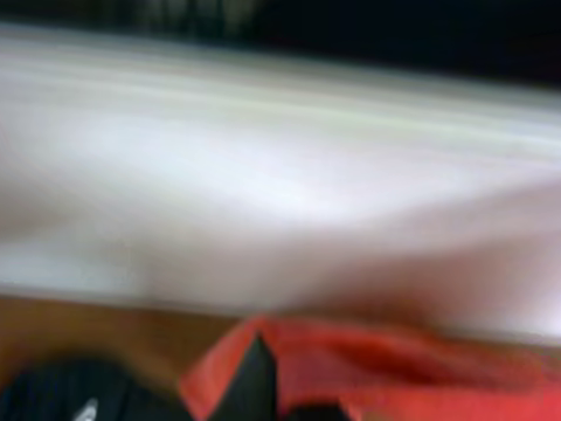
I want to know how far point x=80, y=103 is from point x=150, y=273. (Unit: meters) ~0.268 meters.
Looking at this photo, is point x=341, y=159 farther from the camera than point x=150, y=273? No.
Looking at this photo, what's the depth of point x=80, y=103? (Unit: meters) ~0.326 meters.
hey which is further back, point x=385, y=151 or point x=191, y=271 Point x=191, y=271.
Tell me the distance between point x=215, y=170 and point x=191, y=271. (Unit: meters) ~0.198 meters.
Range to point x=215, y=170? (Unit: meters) ~0.376 meters.
